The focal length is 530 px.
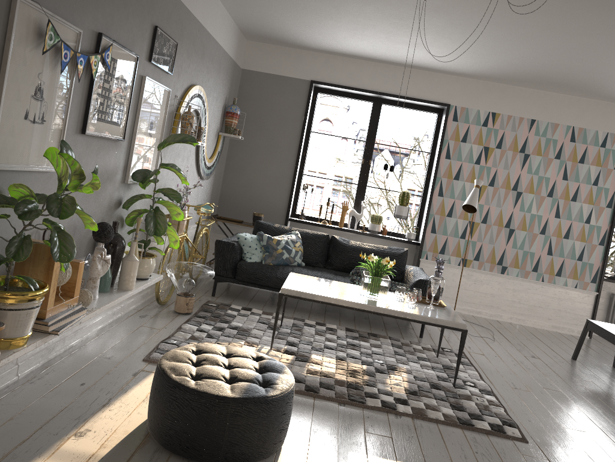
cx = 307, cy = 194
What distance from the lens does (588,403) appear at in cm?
429

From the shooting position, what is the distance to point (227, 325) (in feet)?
14.8

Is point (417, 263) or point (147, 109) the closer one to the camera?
point (147, 109)

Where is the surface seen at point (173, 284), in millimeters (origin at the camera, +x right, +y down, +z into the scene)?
(-1173, 782, 4643)

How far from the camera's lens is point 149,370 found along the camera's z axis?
3.36m

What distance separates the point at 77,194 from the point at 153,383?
4.28 feet

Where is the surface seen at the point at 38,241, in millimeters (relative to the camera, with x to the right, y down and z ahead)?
(-1341, 234, 2651)

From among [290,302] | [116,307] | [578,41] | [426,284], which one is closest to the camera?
[116,307]

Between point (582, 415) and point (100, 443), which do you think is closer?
point (100, 443)

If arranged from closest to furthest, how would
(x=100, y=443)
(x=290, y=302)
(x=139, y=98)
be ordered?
(x=100, y=443), (x=139, y=98), (x=290, y=302)

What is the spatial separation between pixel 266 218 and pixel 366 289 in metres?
2.97

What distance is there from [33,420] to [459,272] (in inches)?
215

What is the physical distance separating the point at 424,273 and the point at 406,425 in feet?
8.41

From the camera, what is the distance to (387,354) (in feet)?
14.9

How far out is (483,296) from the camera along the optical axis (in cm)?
690

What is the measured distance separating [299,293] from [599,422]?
7.86 ft

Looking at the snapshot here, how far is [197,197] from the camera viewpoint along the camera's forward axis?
19.8ft

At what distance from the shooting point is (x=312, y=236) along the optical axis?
234 inches

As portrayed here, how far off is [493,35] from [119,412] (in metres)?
4.38

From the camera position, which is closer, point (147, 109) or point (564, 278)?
point (147, 109)

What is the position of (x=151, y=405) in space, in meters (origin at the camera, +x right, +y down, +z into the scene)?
(-0.76, 1.03, 2.59)

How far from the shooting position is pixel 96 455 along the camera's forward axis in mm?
2361

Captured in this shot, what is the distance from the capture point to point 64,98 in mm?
2882
